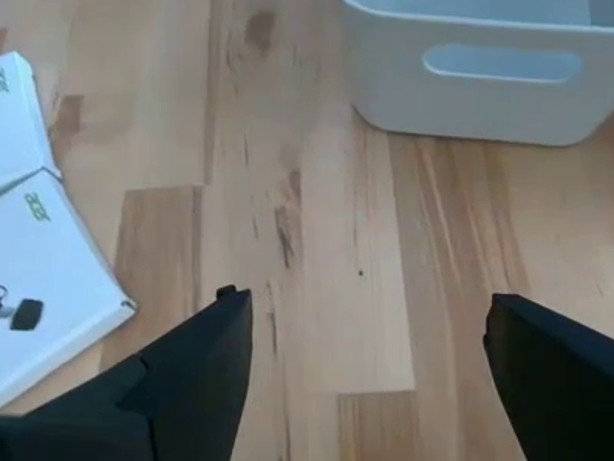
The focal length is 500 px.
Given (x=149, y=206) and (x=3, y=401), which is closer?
(x=3, y=401)

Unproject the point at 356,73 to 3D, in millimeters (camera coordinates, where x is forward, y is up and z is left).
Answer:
(221, 69, -22)

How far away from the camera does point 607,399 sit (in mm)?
65

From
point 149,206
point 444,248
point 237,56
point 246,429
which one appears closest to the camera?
point 246,429

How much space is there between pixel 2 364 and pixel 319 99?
18.7 centimetres

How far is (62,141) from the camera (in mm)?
269

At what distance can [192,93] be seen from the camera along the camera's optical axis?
0.902 feet

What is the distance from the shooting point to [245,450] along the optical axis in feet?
0.65

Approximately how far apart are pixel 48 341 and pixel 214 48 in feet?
0.58

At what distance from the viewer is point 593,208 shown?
0.737ft

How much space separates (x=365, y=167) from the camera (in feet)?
0.80

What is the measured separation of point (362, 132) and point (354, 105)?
0.01 m

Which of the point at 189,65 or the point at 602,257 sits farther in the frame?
the point at 189,65

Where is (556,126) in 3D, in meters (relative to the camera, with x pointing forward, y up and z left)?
(0.221, 0.047, -0.113)

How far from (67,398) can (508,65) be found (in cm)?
19.6

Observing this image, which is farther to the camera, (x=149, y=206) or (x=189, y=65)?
(x=189, y=65)

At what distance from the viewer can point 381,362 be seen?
0.674 ft

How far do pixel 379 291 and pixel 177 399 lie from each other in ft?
0.52

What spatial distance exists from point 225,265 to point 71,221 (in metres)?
0.07

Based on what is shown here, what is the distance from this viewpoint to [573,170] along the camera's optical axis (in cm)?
23.4

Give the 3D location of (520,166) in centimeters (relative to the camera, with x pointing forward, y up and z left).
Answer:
(23.7, 3.1, -10.3)

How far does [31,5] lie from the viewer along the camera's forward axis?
0.32 metres

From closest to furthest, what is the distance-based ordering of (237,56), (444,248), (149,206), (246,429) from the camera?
(246,429)
(444,248)
(149,206)
(237,56)
